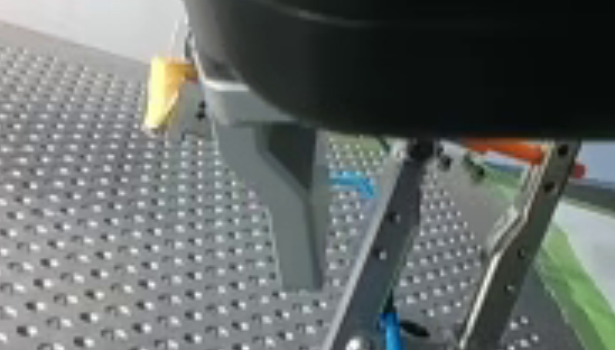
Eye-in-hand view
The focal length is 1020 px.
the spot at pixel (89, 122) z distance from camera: 63.4 centimetres
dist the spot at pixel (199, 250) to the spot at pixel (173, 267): 3.1 centimetres
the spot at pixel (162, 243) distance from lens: 49.7 centimetres
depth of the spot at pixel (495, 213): 72.7 centimetres
